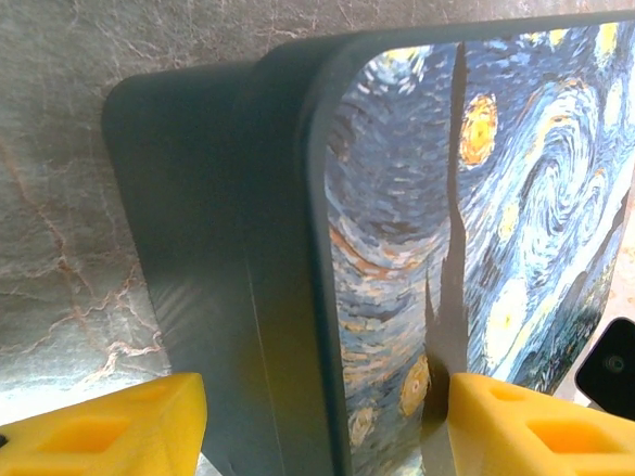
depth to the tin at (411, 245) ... 6.8 cm.
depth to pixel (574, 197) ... 12.1 cm.
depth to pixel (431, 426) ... 8.9 cm.
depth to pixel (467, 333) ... 9.1 cm.
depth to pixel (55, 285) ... 10.1 cm.
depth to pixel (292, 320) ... 6.2 cm.
